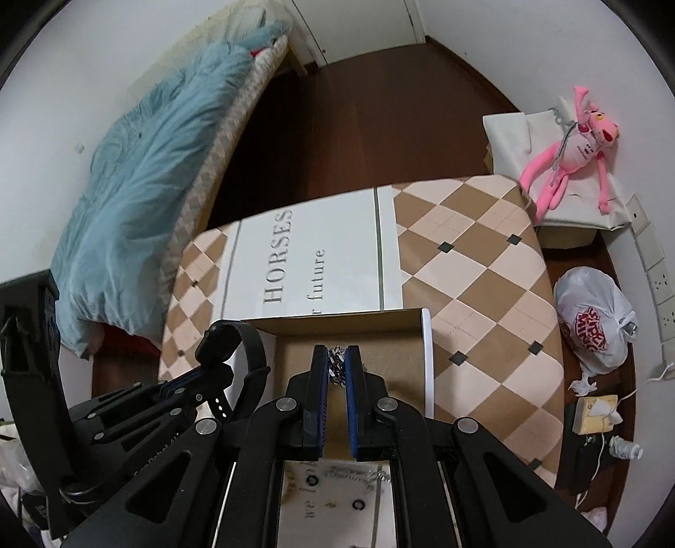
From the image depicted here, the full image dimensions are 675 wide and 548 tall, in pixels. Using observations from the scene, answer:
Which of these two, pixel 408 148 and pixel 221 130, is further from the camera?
pixel 408 148

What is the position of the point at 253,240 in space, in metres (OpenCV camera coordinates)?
(-0.125, -0.070, 0.377)

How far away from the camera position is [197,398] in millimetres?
143

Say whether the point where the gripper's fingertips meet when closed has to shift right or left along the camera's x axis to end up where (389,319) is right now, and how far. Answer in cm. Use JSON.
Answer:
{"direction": "right", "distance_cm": 4.4}

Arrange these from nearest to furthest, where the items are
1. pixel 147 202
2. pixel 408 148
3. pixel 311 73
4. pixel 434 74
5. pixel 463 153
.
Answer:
1. pixel 147 202
2. pixel 463 153
3. pixel 408 148
4. pixel 434 74
5. pixel 311 73

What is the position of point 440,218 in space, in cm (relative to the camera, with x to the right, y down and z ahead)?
(12.3, -8.1, 28.2)

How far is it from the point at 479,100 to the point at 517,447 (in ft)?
4.67

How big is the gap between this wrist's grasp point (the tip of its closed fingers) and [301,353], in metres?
0.16

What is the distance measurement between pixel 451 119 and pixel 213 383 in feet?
4.14

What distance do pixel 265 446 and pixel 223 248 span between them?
39.3 cm

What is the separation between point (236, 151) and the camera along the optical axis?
4.556 ft

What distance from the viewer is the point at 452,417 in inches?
8.08

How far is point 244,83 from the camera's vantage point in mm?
784

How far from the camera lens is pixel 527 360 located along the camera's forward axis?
0.637 ft

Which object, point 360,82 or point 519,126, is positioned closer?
point 519,126

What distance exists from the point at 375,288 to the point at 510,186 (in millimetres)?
226

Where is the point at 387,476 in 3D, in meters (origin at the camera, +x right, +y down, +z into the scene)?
(0.051, 0.187, 0.203)

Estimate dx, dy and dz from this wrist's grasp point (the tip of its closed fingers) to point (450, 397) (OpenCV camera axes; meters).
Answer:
(0.108, 0.068, 0.084)

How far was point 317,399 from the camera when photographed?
81mm

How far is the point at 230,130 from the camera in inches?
26.77

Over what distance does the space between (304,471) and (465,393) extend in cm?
18.8

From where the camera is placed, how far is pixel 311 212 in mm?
355

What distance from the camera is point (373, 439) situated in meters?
0.07

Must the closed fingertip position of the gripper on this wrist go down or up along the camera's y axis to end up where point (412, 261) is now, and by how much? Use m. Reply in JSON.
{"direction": "up", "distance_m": 0.064}

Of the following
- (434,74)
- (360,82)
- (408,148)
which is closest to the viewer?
(408,148)

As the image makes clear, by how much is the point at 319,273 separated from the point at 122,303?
0.38 meters

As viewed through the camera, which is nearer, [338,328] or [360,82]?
[338,328]
